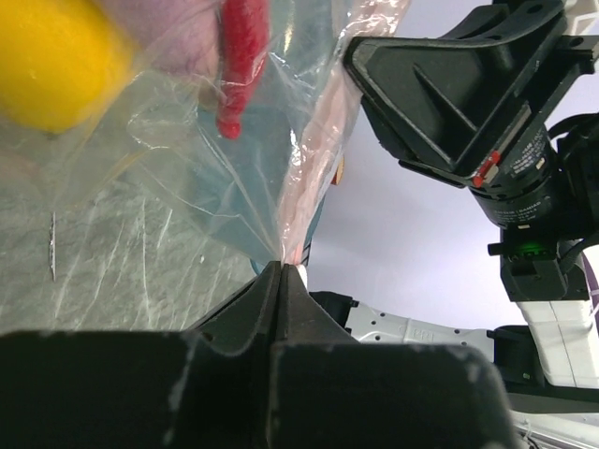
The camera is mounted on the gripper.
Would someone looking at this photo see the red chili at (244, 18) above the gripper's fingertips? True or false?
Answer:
true
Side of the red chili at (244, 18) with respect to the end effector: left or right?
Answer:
left
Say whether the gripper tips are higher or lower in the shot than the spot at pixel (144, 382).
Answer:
higher
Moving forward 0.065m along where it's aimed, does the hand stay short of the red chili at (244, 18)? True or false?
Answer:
false
